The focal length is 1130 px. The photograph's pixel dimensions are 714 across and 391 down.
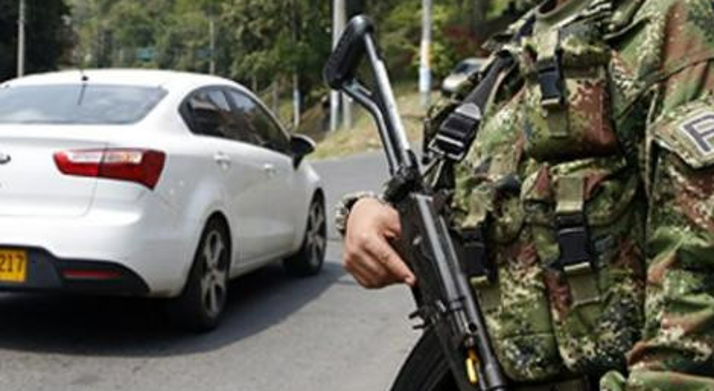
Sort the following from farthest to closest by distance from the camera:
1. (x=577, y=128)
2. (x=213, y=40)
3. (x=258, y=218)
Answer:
1. (x=213, y=40)
2. (x=258, y=218)
3. (x=577, y=128)

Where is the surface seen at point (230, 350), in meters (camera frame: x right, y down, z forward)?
(-0.68, 0.83, 6.11)

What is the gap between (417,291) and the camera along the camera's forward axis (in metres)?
1.99

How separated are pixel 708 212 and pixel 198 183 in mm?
5005

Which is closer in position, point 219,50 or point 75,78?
point 75,78

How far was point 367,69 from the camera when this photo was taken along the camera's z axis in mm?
2318

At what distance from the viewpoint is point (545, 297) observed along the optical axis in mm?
1770

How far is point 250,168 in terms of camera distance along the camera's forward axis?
7.11m

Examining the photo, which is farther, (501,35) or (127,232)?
(127,232)

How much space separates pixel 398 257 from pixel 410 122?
1145 inches

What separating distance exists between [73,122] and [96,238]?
2.49ft

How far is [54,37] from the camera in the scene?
49142mm

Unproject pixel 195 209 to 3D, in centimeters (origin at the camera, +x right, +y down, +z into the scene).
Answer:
(-90, 8, 629)

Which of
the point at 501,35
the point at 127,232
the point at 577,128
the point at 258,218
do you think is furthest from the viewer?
the point at 258,218

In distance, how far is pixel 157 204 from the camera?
5.98 meters

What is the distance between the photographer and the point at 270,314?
7.11 meters

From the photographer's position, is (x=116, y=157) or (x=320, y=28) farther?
(x=320, y=28)

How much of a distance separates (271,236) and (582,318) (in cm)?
589

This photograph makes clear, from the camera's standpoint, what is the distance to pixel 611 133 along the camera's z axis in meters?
1.68

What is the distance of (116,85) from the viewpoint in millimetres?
6554

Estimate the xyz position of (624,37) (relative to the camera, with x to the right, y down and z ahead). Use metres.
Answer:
(0.39, -0.23, 1.70)

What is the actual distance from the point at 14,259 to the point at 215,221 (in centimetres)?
126

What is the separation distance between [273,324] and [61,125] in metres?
1.77
